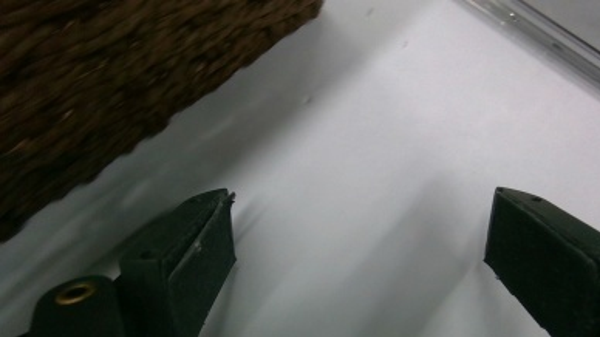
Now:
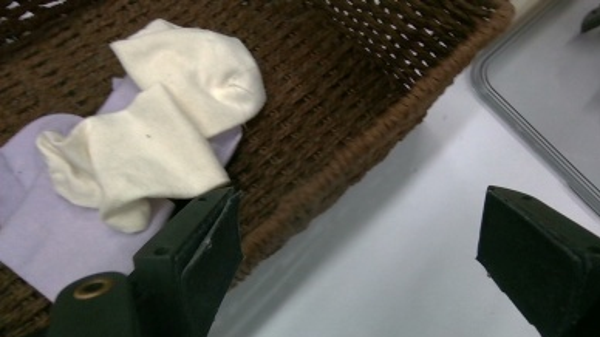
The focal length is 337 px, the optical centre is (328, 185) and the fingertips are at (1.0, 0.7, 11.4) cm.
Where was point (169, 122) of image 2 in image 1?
out of view
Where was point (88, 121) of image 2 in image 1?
out of view
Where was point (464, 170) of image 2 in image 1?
[416, 98]
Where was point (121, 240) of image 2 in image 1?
out of view
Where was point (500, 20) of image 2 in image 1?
out of view
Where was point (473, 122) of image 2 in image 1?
[427, 19]
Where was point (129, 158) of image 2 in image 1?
out of view
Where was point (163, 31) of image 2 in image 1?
out of view
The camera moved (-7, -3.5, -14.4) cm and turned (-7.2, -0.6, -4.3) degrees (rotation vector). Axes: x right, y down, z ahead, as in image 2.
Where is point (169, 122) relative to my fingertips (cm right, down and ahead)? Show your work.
In image 1: out of view, so can't triangulate
Estimated depth: about 21.3 cm
Right of the camera = (x - centre x) * depth / focal length = (169 - 328) * 21.3 / 337 = -10.0 cm
Down from the camera = (y - centre y) * depth / focal length = (122 - 185) * 21.3 / 337 = -4.0 cm
From the fingertips = (right, down, depth) - fingertips = (-10.0, -4.0, 21.3) - (1.0, 0.7, 11.4) = (-11.0, -4.7, 9.9) cm
If I closed now, would that point be between the fingertips? no
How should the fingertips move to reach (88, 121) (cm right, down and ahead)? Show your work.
In image 1: out of view, so can't triangulate
Estimated depth: about 20.8 cm
Right of the camera: about -15.0 cm
Down from the camera: about -4.0 cm
From the fingertips = (right, down, depth) - fingertips = (-15.0, -4.0, 20.8) - (1.0, 0.7, 11.4) = (-16.0, -4.7, 9.4) cm
If I closed now, would that point be between the fingertips? no
